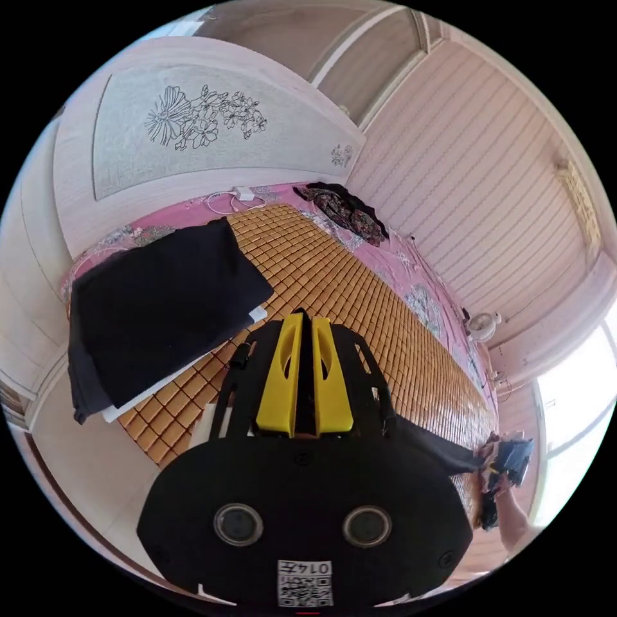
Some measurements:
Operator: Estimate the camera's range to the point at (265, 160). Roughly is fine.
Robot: Roughly 22in.
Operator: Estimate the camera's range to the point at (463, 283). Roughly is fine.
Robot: Roughly 56in.
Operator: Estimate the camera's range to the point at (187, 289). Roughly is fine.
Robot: Roughly 9in.
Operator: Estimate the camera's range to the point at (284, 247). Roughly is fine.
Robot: Roughly 21in.
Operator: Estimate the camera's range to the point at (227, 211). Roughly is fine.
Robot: Roughly 20in.
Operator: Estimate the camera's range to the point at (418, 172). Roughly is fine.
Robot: Roughly 43in.
